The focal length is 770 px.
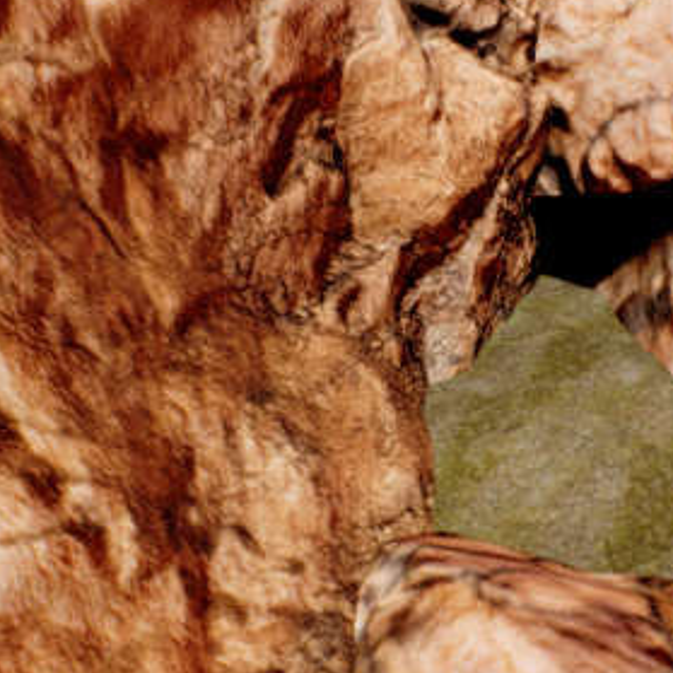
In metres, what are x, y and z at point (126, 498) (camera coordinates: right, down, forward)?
(-1.54, 1.24, 6.49)

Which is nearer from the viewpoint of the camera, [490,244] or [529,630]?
[529,630]

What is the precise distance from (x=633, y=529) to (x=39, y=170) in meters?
8.87

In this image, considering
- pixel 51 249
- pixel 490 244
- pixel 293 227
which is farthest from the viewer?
pixel 490 244

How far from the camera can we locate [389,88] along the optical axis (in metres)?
11.1

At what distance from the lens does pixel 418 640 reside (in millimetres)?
8729

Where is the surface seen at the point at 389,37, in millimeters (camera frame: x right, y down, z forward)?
(798, -4189, 10750)

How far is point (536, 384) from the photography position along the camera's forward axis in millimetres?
14011

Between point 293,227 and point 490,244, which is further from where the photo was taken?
point 490,244

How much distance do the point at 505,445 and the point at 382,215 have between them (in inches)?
171

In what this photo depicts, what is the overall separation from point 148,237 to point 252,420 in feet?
7.30

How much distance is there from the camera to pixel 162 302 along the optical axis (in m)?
8.13

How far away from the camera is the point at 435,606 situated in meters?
8.98

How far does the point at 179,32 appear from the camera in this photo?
8.37 metres

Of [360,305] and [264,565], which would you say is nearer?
[264,565]

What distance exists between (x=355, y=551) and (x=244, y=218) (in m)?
4.37

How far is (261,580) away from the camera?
8.25m

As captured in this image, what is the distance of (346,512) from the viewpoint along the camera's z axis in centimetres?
1002

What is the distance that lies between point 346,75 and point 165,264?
4106mm

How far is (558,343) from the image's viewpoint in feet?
49.9

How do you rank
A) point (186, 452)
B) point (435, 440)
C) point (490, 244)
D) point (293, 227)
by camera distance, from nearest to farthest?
point (186, 452), point (293, 227), point (435, 440), point (490, 244)

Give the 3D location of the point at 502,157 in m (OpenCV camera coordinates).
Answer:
(2.99, -3.18, 13.31)

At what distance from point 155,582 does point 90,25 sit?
15.6 feet
